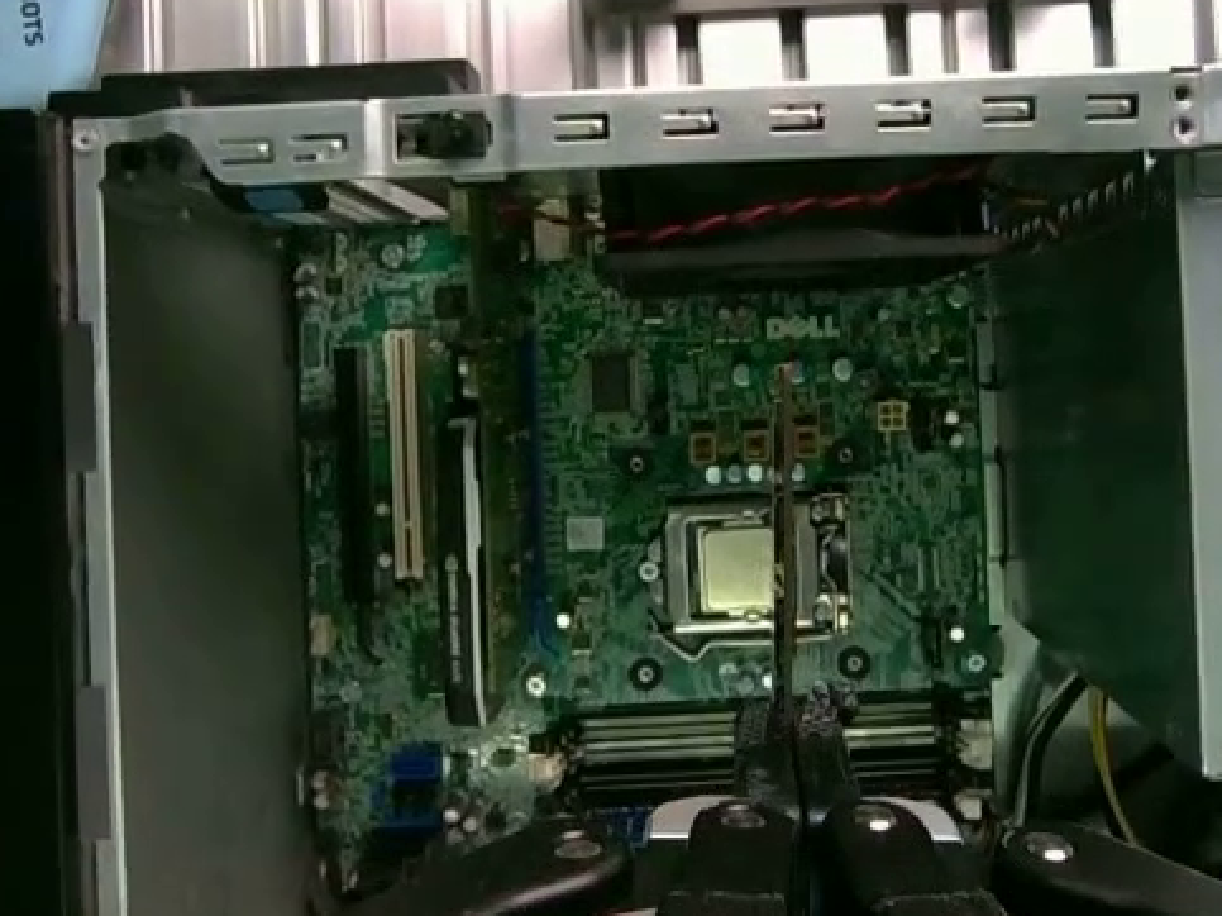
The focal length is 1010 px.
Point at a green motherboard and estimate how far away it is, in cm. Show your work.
Position in the image: (540, 444)
Edges: (308, 559), (986, 538)
Apparent span = √((986 − 308)² + (559 − 538)²) = 678 px
Real span ≈ 24.3 cm
Depth = focal length × real span ÷ apparent span = 1010 × 24.3 ÷ 678 = 36.2 cm
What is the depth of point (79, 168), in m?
0.21
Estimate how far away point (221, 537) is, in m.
0.30
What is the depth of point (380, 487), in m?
0.35
